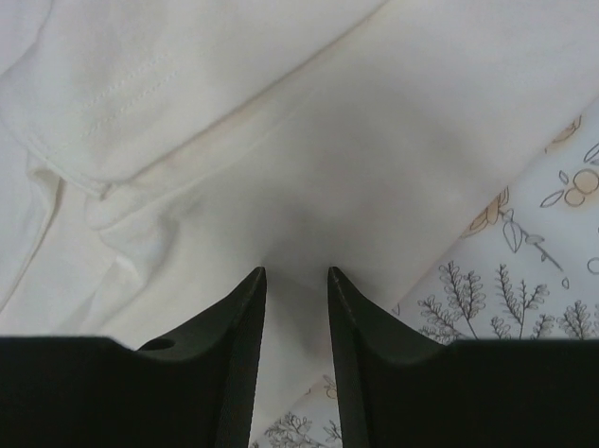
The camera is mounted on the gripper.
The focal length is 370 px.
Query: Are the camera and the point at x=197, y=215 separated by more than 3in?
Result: Yes.
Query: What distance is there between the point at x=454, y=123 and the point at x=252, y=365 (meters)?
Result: 0.106m.
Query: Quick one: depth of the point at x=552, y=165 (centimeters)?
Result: 13.0cm.
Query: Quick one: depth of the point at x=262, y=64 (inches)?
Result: 5.1in.
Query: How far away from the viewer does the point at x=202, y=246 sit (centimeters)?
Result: 15.3cm.
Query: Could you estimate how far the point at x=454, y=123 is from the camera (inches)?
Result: 5.2in.
